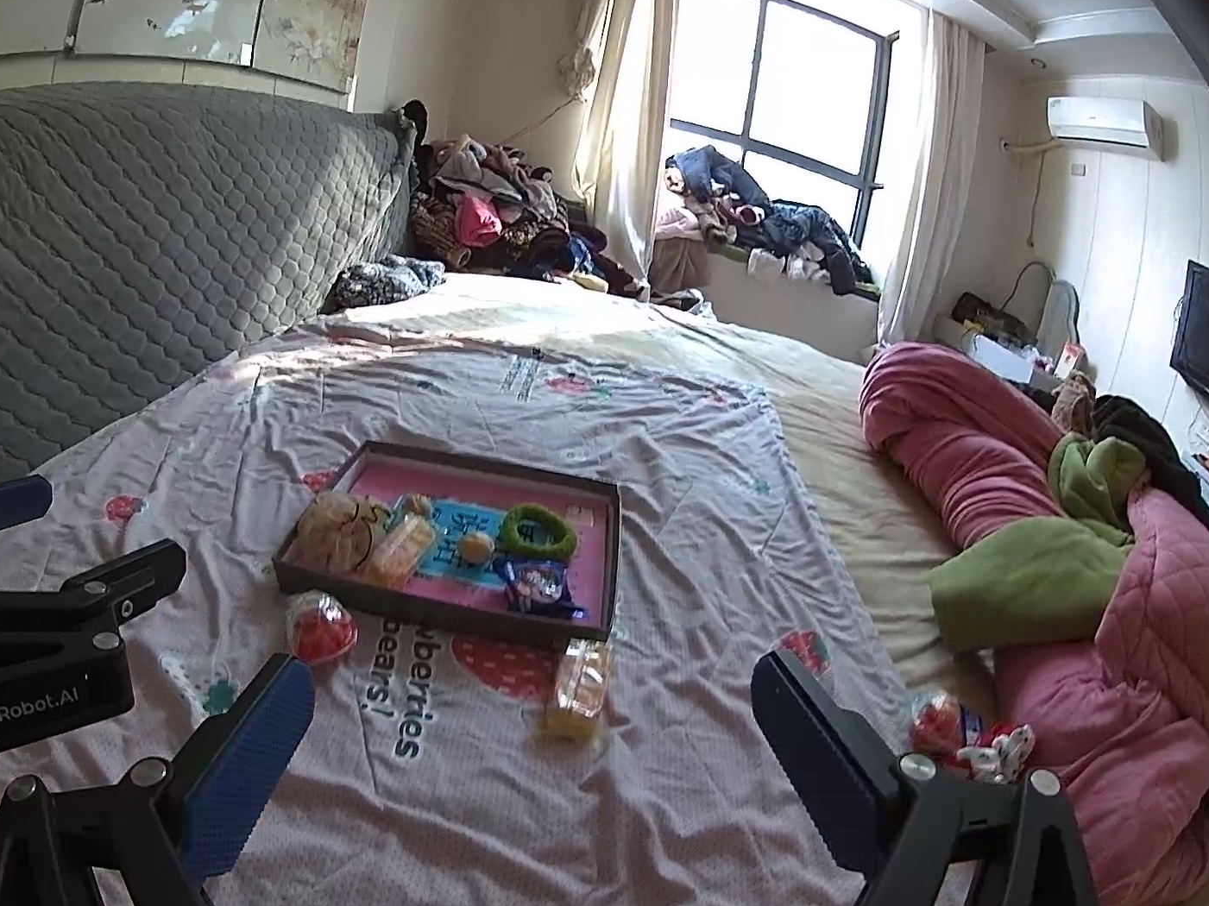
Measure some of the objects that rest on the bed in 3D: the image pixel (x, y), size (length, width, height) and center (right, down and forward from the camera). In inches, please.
- yellow wrapped snack: [575, 707], [3.2, 1.6, 0.7], [-0.6, 6.8, 14.5] in
- yellow wrapped snack: [392, 564], [3.3, 1.5, 0.8], [-7.1, 3.5, 17.7] in

